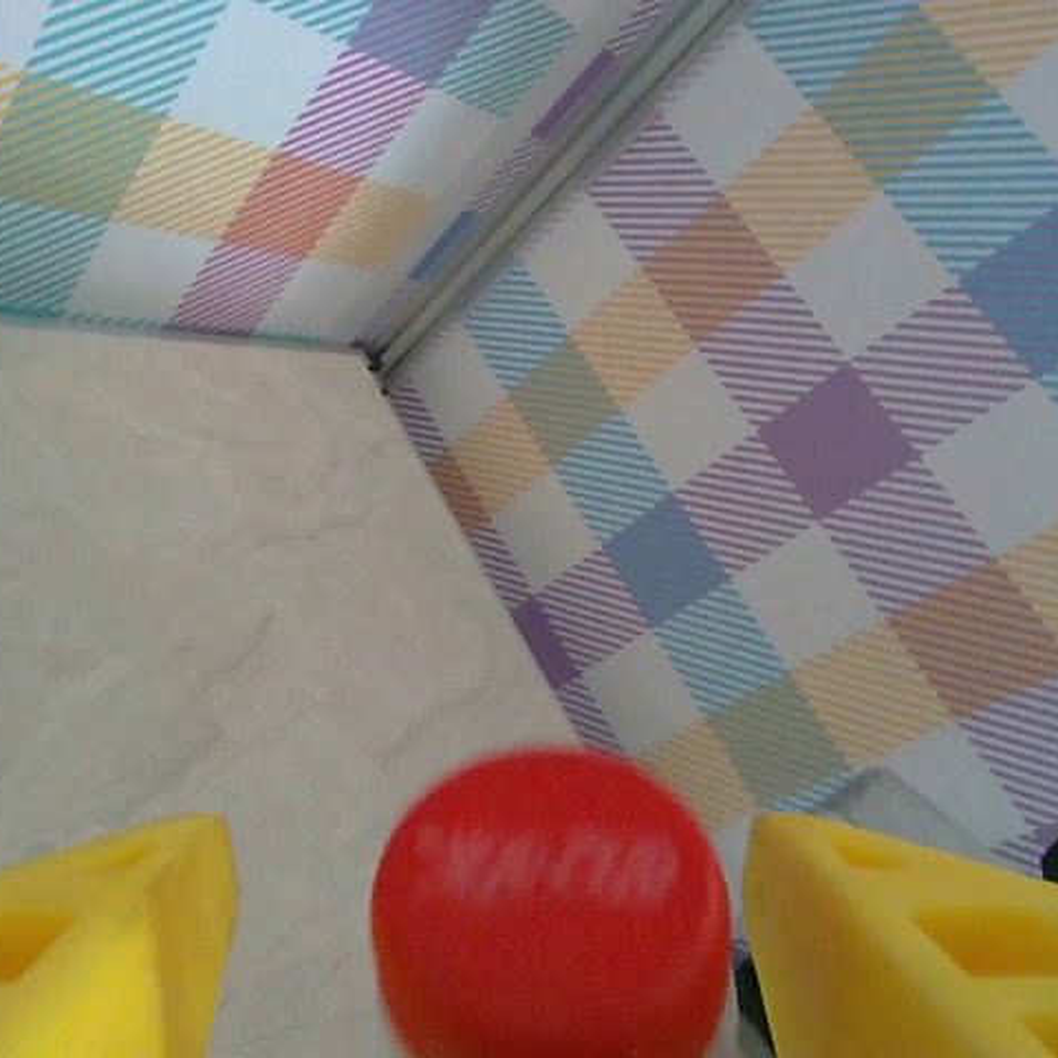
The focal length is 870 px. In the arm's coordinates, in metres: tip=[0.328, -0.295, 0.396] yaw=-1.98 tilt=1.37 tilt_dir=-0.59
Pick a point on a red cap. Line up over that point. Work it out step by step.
Red cap: at (552, 909)
Going straight down, the gripper lands at: (490, 859)
Gap right in the picture ≈ -0.007 m (measured in the arm's xy plane; from this camera angle, the point appears right of the landing spot)
Gap up in the picture ≈ -0.013 m
Picture right, in the arm's axes = (cos(yaw), sin(yaw)) = (cos(-1.98), sin(-1.98)) = (-0.398, -0.917)
Picture up, in the arm's axes = (-sin(yaw), cos(yaw)) = (0.917, -0.398)
Move = gap right × picture right + gap up × picture up = -0.007 × (-0.398, -0.917) + (-0.013) × (0.917, -0.398) = (-0.009, 0.012) m
New position = tip + move = (0.328, -0.295) + (-0.009, 0.012) = (0.319, -0.283) m
Length of the move = √((-0.009)² + 0.012²) = 0.015 m
Lined up to begin with (within 0.02 m)? 0.015 < 0.02, so yes
